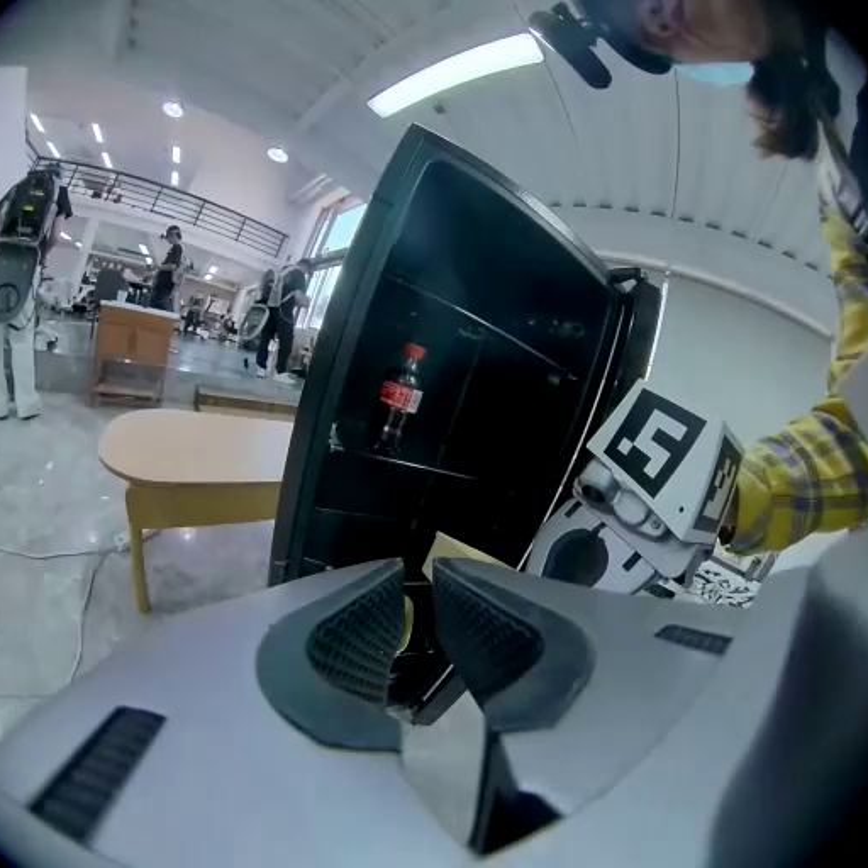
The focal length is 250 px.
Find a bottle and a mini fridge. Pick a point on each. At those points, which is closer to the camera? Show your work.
Bottle: pixel (399, 395), depth ≈ 33.1 cm
Mini fridge: pixel (460, 267), depth ≈ 28.8 cm
Compare the depths: 28.8 < 33.1
Closer to the camera: mini fridge
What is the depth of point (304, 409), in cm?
21.6
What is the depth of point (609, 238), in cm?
158.3
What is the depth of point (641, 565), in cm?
12.4
